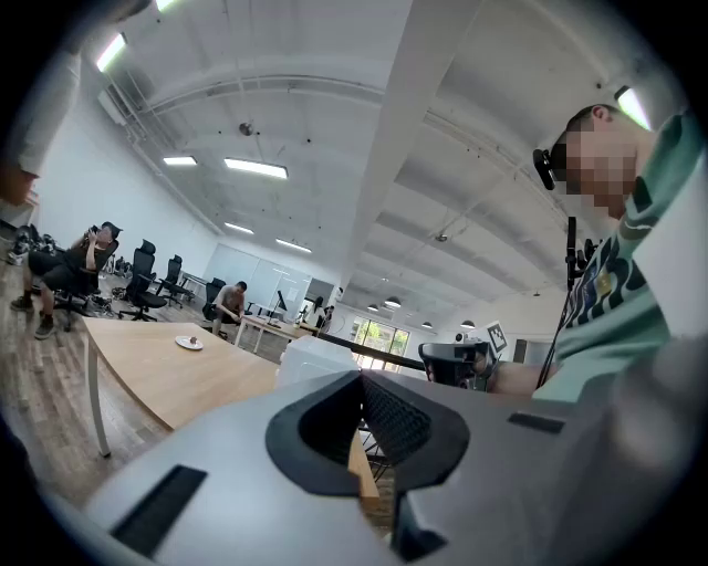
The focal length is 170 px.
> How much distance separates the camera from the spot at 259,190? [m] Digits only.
3.900
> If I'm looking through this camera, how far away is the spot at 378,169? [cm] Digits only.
99.3
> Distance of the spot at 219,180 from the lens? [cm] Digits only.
364.9
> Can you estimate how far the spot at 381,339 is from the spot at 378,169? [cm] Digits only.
648.6
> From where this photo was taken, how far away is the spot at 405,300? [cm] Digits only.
721.9
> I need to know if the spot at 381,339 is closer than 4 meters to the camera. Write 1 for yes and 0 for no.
0
